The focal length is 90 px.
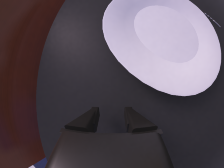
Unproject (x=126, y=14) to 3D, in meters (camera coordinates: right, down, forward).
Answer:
(0.024, -0.115, 0.117)

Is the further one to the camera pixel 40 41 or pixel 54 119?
pixel 40 41

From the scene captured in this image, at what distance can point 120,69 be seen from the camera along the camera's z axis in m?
0.125

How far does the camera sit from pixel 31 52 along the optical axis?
0.285 metres

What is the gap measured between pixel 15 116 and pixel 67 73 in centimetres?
39.4

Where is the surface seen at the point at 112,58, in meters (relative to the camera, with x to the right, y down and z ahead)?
(0.001, -0.038, 0.128)

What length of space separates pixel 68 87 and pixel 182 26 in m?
0.228

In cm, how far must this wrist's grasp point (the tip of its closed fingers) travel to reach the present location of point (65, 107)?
9.1

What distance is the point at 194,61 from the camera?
93mm

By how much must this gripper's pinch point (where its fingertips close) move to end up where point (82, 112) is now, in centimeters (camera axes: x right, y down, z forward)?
(-4.8, 1.2, 2.5)

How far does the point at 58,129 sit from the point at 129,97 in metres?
0.161

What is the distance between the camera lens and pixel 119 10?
11.4cm

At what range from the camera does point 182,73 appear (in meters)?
0.095

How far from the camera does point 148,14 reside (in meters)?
0.114

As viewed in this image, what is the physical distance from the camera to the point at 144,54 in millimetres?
110

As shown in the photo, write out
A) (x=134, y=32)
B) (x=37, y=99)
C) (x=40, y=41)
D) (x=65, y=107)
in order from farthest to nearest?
(x=40, y=41) > (x=37, y=99) > (x=65, y=107) > (x=134, y=32)

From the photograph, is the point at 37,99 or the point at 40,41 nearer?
the point at 37,99

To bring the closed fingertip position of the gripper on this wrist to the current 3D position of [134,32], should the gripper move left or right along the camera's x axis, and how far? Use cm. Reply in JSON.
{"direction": "right", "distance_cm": 3.5}

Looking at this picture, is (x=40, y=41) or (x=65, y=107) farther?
(x=40, y=41)

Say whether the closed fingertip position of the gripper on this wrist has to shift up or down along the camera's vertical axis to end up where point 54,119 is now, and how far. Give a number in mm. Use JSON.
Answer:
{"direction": "down", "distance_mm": 39}

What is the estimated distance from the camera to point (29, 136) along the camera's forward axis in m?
0.269

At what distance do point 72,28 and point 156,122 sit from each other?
0.229 meters

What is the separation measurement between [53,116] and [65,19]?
229 mm

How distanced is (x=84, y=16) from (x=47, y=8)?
0.427 metres

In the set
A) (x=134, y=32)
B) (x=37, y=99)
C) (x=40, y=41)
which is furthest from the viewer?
(x=40, y=41)

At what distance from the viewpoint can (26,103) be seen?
0.944ft

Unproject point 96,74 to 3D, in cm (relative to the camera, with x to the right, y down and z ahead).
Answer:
(-2.3, -1.4, 13.3)
